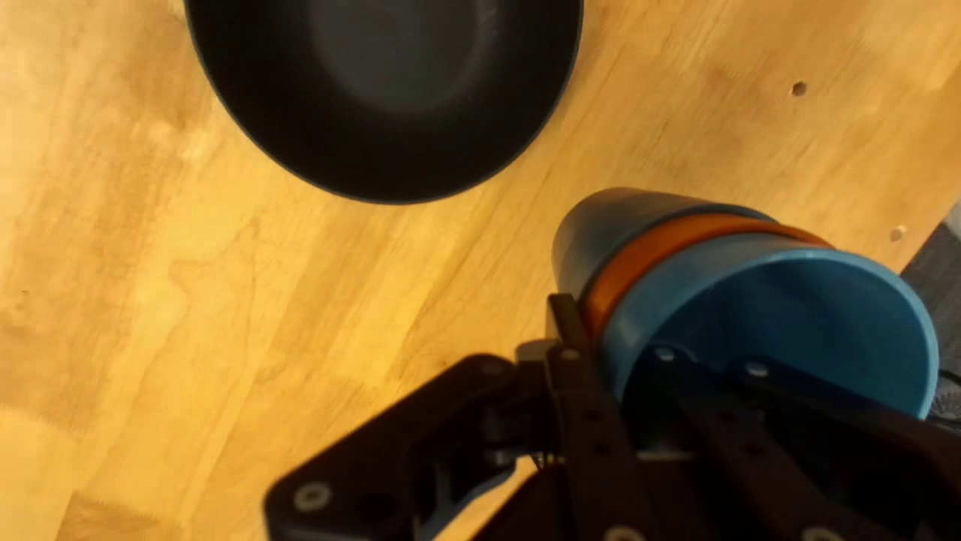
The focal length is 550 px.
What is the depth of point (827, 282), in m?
0.15
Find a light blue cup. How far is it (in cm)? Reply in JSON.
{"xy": [772, 297], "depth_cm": 17.4}
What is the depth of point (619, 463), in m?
0.09
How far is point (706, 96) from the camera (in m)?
0.33
